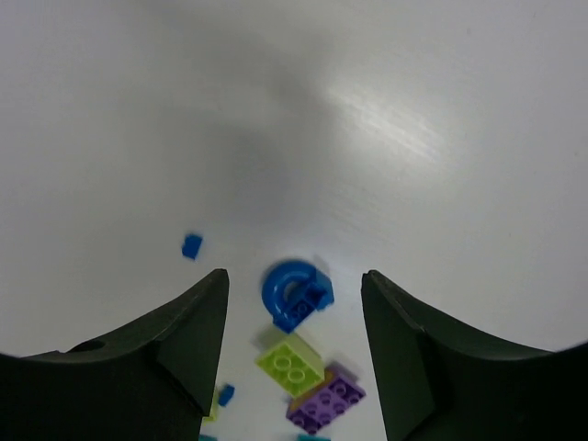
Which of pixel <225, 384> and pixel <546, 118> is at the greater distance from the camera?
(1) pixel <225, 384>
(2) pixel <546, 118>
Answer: 1
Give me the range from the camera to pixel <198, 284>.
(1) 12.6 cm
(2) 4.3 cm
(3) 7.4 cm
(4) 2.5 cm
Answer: 1
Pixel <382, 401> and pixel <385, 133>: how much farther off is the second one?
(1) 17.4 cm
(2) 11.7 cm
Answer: 2
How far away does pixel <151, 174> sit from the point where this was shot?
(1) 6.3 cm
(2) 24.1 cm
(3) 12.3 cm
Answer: 2
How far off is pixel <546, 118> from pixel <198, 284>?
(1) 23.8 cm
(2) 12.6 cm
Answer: 1
